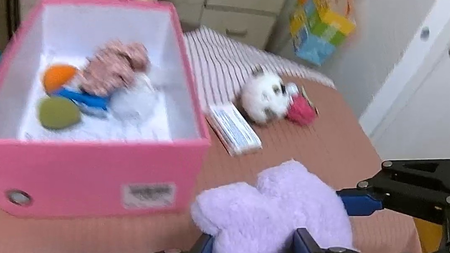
Prompt: The pink plush at pixel (301, 110) is the destination. Which way should the open pink box at pixel (90, 166) be pushed: left or right?
Response: right

Prompt: Horizontal direction for moving the open pink box at pixel (90, 166) to the flat white packet at pixel (234, 129)? (left/right)
Response: right

Prompt: what move in the camera's directions, left/right, up/down and forward/back, gets the pink plush at pixel (301, 110) to where the lilac plush toy at pixel (270, 225) is? A rough figure will do.
Response: left 0.07 m, down 0.11 m and back 0.32 m

Prompt: Given the white plush at pixel (264, 97), is the open pink box at pixel (90, 166) left or right of it in the image?
Response: left

